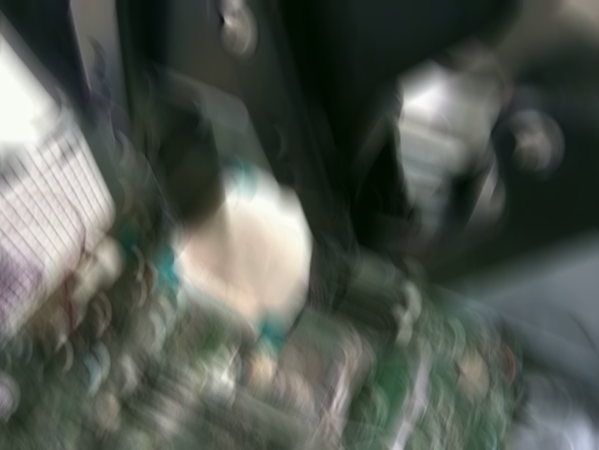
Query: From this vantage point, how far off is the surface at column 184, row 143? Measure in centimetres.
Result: 12
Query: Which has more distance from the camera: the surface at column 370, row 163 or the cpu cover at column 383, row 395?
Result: cpu cover at column 383, row 395
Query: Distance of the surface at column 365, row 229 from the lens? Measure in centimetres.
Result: 11
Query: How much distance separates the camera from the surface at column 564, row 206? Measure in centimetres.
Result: 7
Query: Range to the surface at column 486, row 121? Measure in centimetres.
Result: 40
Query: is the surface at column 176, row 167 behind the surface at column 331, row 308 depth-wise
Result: nope
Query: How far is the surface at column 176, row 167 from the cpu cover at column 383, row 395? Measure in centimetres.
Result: 24
